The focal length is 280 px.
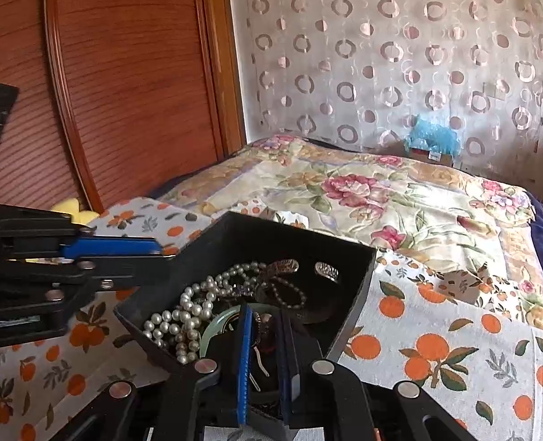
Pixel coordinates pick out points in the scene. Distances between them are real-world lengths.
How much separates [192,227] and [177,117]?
922 millimetres

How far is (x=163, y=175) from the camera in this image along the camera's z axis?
1075 millimetres

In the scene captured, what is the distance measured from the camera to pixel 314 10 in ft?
4.956

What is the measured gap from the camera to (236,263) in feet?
0.795

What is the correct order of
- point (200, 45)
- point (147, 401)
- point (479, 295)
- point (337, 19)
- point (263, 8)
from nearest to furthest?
1. point (147, 401)
2. point (479, 295)
3. point (200, 45)
4. point (337, 19)
5. point (263, 8)

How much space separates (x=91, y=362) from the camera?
16.9cm

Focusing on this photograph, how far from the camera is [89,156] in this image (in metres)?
0.761

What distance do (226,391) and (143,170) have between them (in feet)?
3.494

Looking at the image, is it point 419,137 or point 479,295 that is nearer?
point 479,295

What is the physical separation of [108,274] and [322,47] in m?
2.031

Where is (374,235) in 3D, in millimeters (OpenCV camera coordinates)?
(287, 37, 731)

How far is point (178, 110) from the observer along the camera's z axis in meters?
1.060

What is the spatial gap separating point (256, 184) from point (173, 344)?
0.898 m

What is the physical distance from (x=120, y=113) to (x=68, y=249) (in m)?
0.916

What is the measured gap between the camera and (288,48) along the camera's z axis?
176.8cm

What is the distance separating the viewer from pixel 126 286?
0.120 m

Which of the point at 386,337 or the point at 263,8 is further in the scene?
the point at 263,8

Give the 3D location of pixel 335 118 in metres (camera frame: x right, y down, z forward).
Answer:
(0.472, -0.755, 1.896)

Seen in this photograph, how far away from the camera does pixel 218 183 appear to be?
989mm

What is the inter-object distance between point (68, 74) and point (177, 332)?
89.9 cm

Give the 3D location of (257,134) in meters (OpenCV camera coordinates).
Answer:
(-0.119, -0.737, 2.296)

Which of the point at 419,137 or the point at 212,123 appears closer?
the point at 212,123

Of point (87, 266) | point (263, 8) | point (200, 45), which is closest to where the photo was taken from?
point (87, 266)
